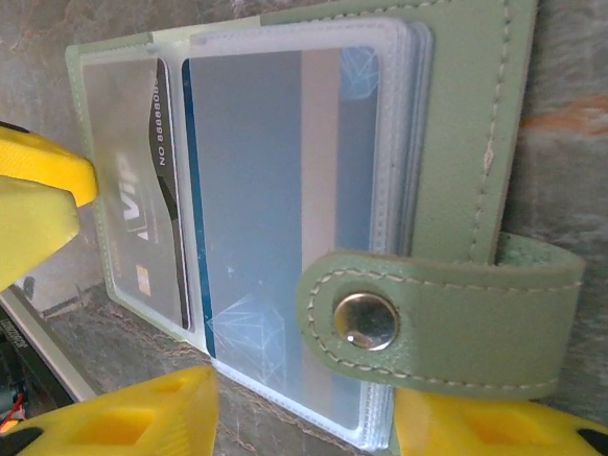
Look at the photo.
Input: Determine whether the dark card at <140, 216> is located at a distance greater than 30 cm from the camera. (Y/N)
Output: N.
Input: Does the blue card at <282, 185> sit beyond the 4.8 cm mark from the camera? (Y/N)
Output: Y.
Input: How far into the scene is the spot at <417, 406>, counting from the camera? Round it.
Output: 8 cm.
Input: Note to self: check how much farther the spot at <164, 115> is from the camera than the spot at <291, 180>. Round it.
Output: 3 cm.
